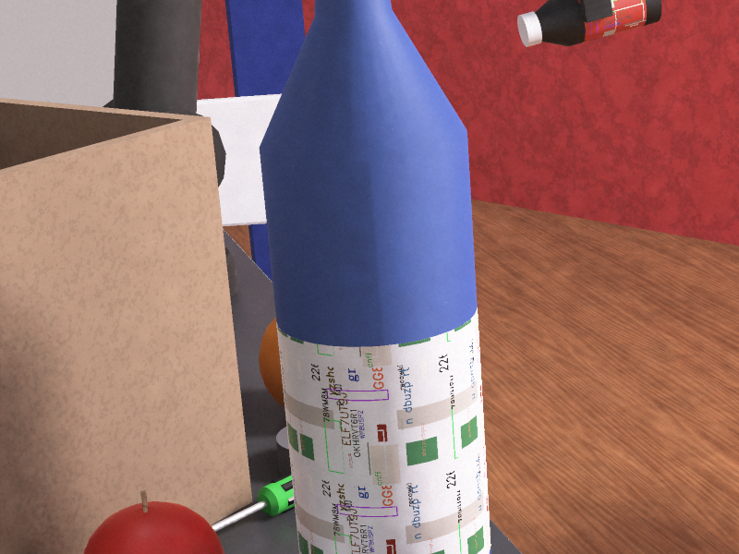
Of the two, the point at (106, 423) and the bottle at (572, 26), the farther is the bottle at (572, 26).
Of the point at (607, 139) and the point at (558, 415), the camera is farther from the point at (607, 139).
Of the point at (175, 512) and the point at (652, 49), the one with the larger depth is the point at (652, 49).
